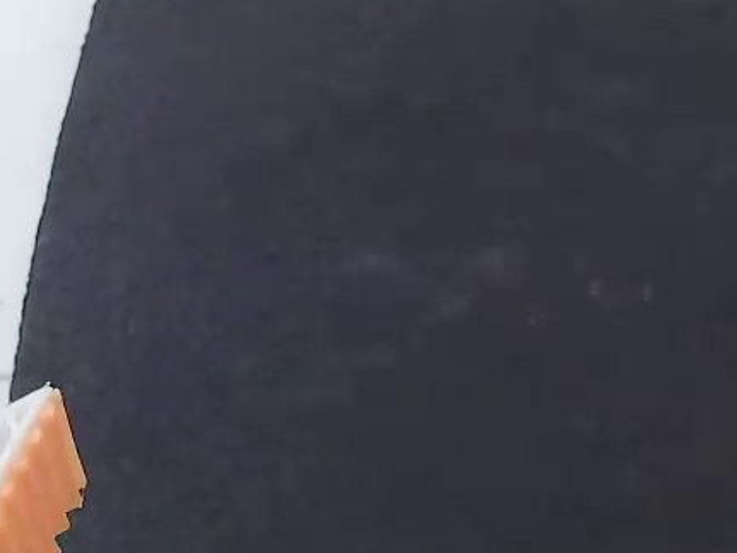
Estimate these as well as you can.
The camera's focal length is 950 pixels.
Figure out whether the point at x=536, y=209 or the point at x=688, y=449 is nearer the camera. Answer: Weighing the point at x=688, y=449 against the point at x=536, y=209 for camera distance, the nearer is the point at x=688, y=449.
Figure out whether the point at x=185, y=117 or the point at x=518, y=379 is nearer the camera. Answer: Weighing the point at x=518, y=379 against the point at x=185, y=117 for camera distance, the nearer is the point at x=518, y=379.
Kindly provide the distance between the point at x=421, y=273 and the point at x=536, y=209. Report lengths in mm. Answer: The Euclidean distance from the point at x=421, y=273 to the point at x=536, y=209 measures 69 millimeters.
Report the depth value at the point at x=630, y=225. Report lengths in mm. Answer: The estimated depth of the point at x=630, y=225 from the camera is 467 millimeters.
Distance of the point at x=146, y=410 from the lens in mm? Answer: The depth at the point at x=146, y=410 is 427 millimeters.
